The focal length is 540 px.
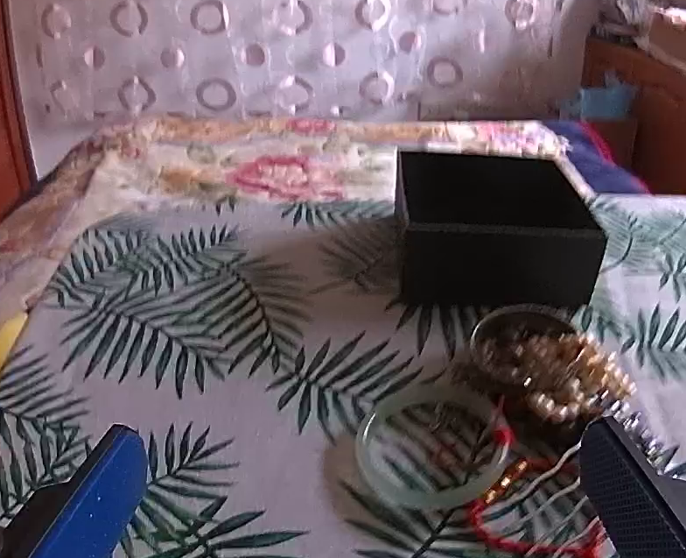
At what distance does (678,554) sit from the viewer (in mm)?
64

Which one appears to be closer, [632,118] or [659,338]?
[659,338]

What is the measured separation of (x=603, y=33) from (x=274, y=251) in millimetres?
2237

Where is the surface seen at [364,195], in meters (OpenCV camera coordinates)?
(0.045, -0.174, 1.120)

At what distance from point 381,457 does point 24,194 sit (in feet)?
3.896

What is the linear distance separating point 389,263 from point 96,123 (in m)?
2.063

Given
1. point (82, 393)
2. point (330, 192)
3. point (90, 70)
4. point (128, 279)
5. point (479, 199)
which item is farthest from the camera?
point (90, 70)

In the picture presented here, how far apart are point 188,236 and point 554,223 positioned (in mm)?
286

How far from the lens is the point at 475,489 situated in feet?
0.698

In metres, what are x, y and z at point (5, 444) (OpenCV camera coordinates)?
(-0.179, 0.087, 0.235)

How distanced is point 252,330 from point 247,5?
1910 mm

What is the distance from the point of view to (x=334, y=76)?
81.27 inches

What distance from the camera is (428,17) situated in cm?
195.7

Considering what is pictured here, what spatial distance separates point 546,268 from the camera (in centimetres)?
31.3

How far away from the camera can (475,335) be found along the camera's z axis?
0.277 metres

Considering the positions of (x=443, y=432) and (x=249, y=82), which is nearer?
(x=443, y=432)

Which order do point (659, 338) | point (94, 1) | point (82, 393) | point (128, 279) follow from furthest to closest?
point (94, 1)
point (128, 279)
point (659, 338)
point (82, 393)

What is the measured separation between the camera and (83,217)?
93.4 centimetres

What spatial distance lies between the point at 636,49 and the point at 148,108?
197.5 centimetres

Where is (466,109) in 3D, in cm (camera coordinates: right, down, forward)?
(52.3, -72.2, 217.2)

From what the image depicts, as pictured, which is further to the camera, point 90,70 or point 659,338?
point 90,70

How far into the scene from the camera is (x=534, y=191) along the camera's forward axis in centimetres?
41.0

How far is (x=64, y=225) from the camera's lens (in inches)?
35.58
